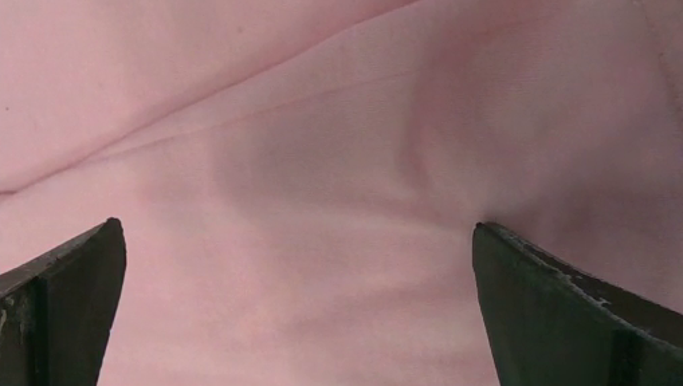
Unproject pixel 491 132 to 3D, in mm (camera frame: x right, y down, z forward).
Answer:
(36, -15, 143)

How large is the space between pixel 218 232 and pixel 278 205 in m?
0.029

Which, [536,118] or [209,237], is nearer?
[536,118]

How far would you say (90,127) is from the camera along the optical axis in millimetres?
203

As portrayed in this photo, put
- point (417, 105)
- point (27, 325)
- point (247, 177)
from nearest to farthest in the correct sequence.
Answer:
1. point (27, 325)
2. point (417, 105)
3. point (247, 177)

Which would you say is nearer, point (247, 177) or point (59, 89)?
point (247, 177)

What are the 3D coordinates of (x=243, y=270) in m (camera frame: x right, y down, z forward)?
(-0.033, 0.026, 0.198)

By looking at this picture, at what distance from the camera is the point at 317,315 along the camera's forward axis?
19.2 centimetres

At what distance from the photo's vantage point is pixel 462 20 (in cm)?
13.5

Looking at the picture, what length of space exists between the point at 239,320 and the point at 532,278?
0.123 m

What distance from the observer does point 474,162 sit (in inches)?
5.81

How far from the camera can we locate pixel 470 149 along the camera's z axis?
0.147 m

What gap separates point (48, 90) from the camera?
0.674 feet

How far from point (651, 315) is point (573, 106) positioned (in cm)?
5.6

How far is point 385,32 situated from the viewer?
0.143m

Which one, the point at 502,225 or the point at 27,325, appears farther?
the point at 502,225

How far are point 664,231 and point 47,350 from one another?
13.1 centimetres

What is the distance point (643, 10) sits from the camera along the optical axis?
11.9cm

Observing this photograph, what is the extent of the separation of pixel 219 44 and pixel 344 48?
0.132 ft

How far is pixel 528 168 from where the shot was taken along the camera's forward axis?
14.3 centimetres

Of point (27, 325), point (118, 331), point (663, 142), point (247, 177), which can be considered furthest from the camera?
point (118, 331)

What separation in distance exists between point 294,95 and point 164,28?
48 mm

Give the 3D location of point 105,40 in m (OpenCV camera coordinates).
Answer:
(-0.078, -0.050, 0.184)
